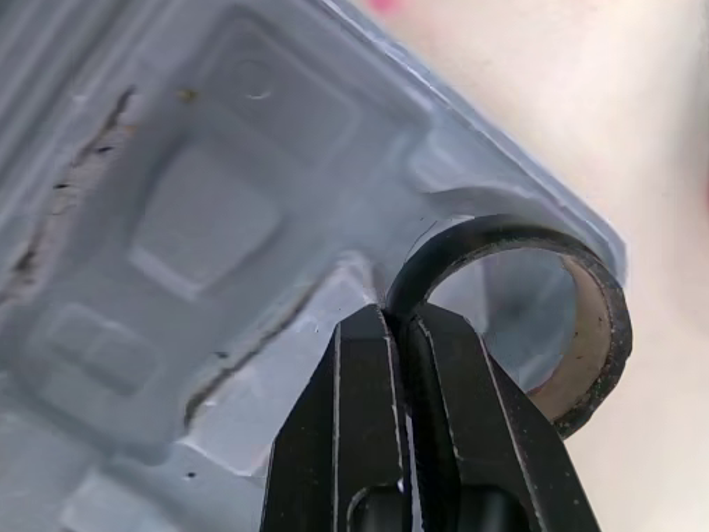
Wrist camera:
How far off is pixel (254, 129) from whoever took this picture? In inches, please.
4.6 in.
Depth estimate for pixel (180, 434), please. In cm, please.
12.3 cm.
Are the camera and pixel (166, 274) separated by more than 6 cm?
Yes.
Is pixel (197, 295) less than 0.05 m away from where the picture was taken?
No.
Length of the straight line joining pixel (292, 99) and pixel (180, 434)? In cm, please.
7.9 cm.
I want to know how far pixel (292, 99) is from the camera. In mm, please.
116 mm.
